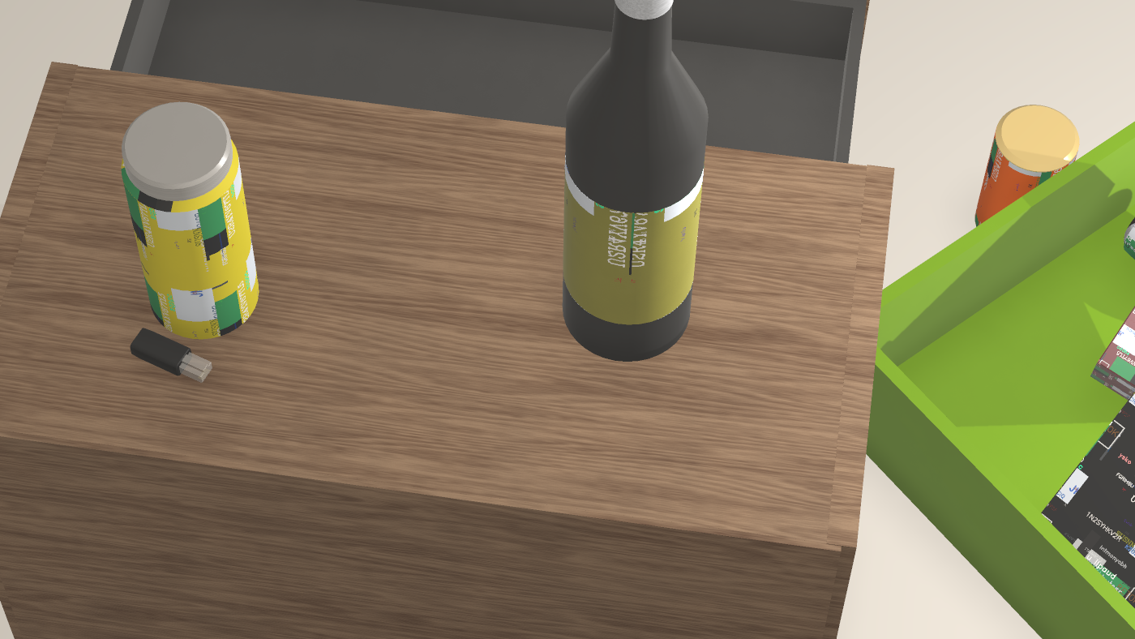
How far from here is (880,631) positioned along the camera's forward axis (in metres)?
1.952

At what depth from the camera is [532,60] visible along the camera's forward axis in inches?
69.36

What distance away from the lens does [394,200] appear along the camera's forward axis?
1591 millimetres

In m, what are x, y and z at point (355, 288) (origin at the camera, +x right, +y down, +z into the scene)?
(-0.126, -0.019, 1.555)

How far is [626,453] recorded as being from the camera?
1496 mm

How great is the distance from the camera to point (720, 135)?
1.729 meters

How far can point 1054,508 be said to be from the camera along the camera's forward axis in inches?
77.36

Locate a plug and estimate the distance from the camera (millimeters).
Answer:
[169,355], 1514 millimeters

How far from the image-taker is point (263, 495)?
150.9 cm

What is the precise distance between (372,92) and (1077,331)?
0.663 metres

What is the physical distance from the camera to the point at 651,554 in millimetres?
1499

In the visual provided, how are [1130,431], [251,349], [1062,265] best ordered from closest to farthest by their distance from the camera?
[251,349], [1130,431], [1062,265]

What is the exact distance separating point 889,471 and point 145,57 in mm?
665

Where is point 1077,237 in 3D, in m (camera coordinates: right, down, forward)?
(0.416, -0.067, 2.132)

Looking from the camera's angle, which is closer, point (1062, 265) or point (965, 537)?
point (965, 537)

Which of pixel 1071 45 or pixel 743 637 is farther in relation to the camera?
pixel 1071 45

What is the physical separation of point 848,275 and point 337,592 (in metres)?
0.366

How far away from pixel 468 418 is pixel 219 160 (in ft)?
0.705
